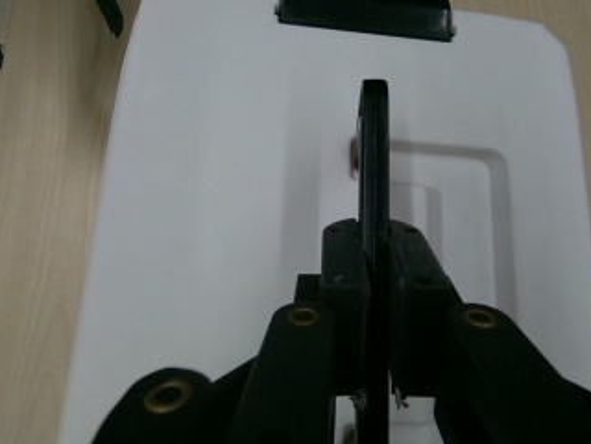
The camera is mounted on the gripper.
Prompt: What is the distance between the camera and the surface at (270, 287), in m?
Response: 0.111 metres

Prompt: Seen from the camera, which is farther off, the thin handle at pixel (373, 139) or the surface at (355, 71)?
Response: The surface at (355, 71)

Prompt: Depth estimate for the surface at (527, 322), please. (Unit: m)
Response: 0.120 metres

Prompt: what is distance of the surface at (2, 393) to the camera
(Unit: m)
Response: 0.256 metres

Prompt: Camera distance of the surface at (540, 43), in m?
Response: 0.151 metres

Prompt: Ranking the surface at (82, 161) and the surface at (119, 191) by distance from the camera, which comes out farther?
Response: The surface at (82, 161)

